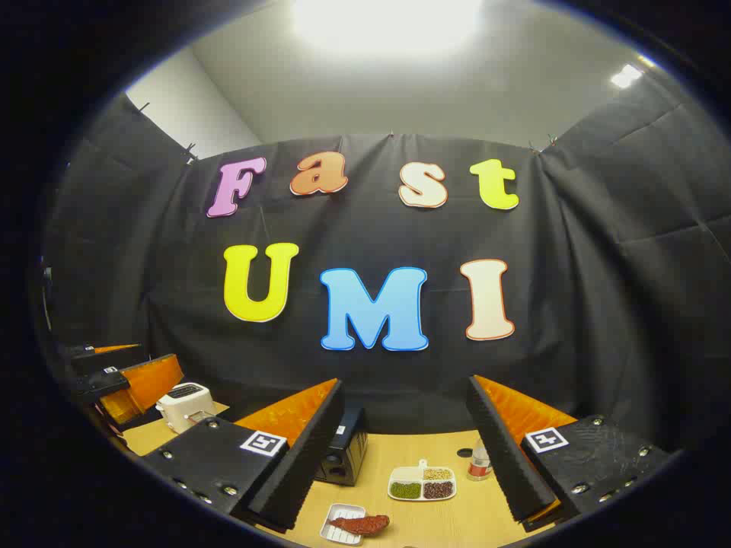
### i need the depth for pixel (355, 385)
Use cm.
~71.1 centimetres

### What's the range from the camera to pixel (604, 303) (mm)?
~515 millimetres

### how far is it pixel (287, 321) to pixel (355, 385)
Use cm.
~32.7 centimetres

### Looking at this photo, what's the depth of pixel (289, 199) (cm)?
~87.6 centimetres

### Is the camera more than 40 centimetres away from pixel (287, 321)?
yes

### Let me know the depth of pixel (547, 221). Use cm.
~76.3 centimetres

